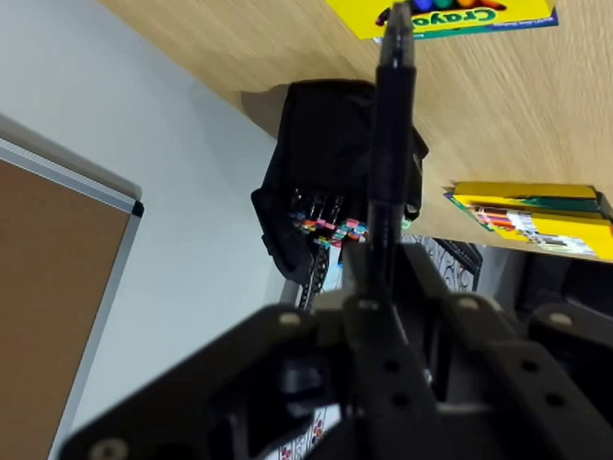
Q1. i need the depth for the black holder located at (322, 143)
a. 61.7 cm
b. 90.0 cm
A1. a.

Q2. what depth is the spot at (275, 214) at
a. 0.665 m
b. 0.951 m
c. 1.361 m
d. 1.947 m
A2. a.

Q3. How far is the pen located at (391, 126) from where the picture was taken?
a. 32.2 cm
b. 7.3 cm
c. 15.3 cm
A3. c.

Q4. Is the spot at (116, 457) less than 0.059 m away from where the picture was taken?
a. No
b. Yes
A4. a.

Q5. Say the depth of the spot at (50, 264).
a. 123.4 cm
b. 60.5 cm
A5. b.

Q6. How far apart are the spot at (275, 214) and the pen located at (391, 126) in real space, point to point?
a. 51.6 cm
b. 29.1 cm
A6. a.

